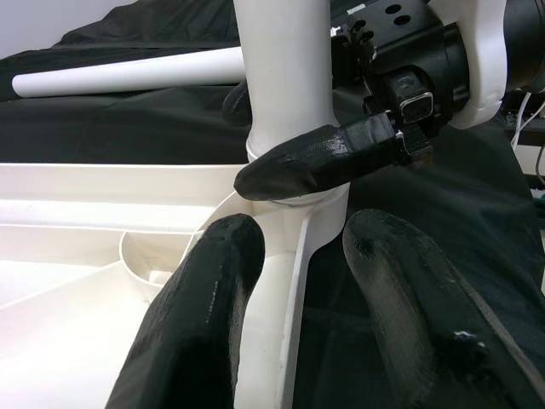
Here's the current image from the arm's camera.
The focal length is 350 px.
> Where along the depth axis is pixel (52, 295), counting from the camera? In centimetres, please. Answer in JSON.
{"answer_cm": 16.5}
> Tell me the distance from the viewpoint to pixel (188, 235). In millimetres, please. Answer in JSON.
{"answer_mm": 171}
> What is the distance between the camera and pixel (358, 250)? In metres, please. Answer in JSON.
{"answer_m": 0.088}
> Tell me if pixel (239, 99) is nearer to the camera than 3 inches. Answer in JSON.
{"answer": false}
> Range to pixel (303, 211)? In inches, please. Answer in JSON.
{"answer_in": 6.6}
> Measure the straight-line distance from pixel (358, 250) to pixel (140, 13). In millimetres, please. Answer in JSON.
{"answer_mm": 624}
